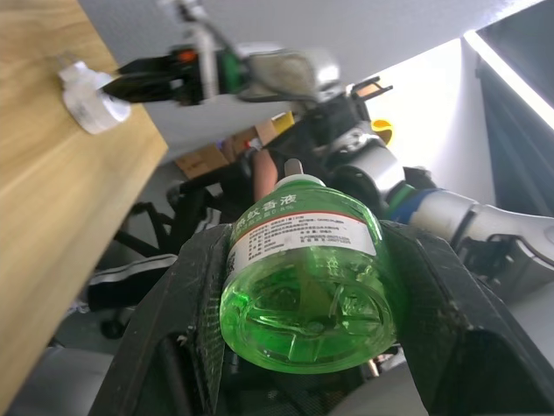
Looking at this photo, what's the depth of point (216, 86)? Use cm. 36.2
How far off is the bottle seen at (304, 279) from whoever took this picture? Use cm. 7.2
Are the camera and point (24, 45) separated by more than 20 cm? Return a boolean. true
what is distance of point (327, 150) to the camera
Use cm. 37.7
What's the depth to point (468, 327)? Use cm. 5.7
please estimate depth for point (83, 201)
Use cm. 34.7
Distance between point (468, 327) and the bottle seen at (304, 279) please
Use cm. 3.1
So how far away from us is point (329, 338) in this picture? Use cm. 8.2
